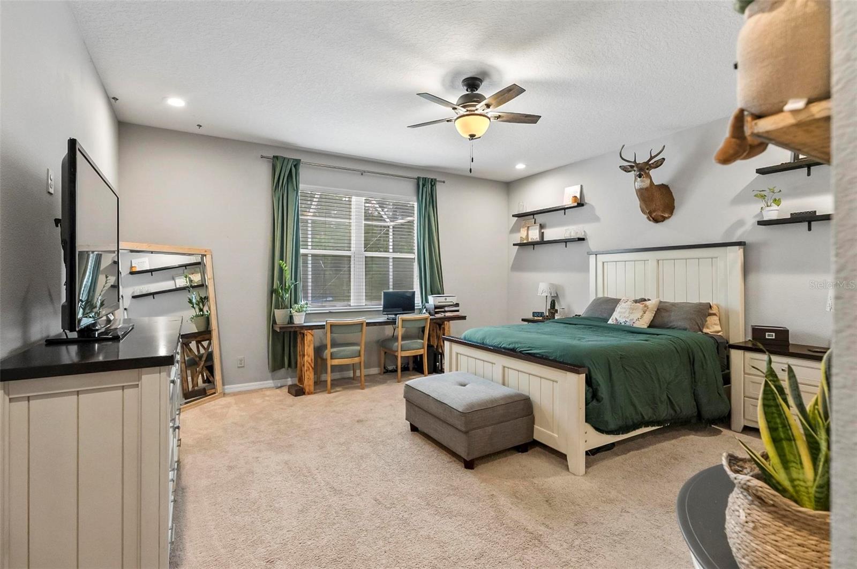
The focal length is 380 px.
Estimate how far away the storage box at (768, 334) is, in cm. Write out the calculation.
Opposite edges: (751, 334), (789, 336)
Real span ~ 33.4 cm
Span in the image = sqrt((789 - 751)**2 + (336 - 334)**2) = 38 px
Depth = focal length * real span / span in the image = 380 * 33.4 / 38 = 334.0 cm
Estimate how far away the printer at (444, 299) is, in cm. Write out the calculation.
Opposite edges: (427, 300), (457, 299)
Real span ~ 40.9 cm
Span in the image = sqrt((457 - 427)**2 + (300 - 299)**2) = 30 px
Depth = focal length * real span / span in the image = 380 * 40.9 / 30 = 518.1 cm
